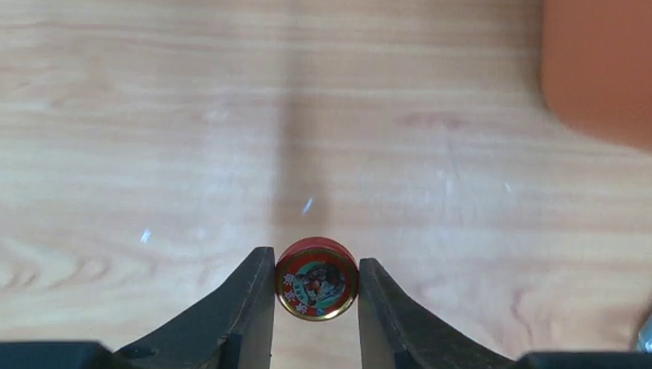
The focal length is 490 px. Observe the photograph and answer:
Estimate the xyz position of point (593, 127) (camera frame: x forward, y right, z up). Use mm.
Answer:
(154, 84, 18)

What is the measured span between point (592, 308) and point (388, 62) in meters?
0.131

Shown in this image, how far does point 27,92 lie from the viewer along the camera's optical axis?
17.6 cm

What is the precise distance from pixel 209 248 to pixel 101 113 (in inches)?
2.53

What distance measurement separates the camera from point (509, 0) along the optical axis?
17.4 centimetres

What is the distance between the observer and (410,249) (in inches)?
7.60

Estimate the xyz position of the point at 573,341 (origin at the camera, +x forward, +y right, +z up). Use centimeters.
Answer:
(20.3, 10.4, -6.6)

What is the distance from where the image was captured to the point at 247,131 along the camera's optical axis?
0.182 m

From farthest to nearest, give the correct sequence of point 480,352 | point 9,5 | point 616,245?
point 616,245, point 9,5, point 480,352

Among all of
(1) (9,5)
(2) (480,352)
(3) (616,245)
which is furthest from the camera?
(3) (616,245)

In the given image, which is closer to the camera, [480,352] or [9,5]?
[480,352]

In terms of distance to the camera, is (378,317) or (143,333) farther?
(143,333)

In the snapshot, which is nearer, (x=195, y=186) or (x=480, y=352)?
(x=480, y=352)

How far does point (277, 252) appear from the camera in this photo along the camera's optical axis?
192 millimetres

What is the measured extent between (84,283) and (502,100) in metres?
0.177

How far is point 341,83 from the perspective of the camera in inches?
7.04

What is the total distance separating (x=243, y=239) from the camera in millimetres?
190

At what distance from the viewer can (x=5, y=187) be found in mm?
183

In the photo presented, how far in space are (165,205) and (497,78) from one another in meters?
0.132

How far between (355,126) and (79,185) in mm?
107

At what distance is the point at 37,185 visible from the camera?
184 mm

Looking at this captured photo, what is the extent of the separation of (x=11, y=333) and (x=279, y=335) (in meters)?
0.111

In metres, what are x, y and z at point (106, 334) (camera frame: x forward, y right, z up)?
(0.197, -0.091, -0.062)
